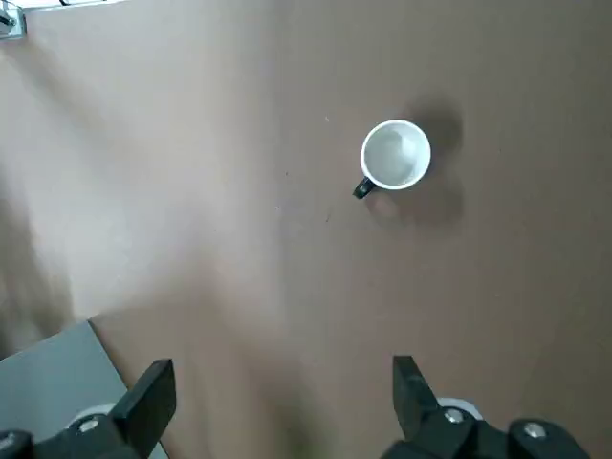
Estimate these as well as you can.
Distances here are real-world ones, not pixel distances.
The vector from the spot at pixel x=568, y=28 to the spot at pixel x=192, y=311 has a length of 29.4 inches.
From the lens, the spot at pixel x=170, y=160 is about 24.4 inches away.
The estimated depth of the spot at pixel x=32, y=404 from the camera is 22.3 inches.
Along the camera's viewing axis, the spot at pixel x=192, y=311 is 25.5 inches out.
The distance from the camera to the spot at pixel x=131, y=252 is 25.4 inches.
From where the picture was taken, the spot at pixel x=255, y=188 is about 24.2 inches away.
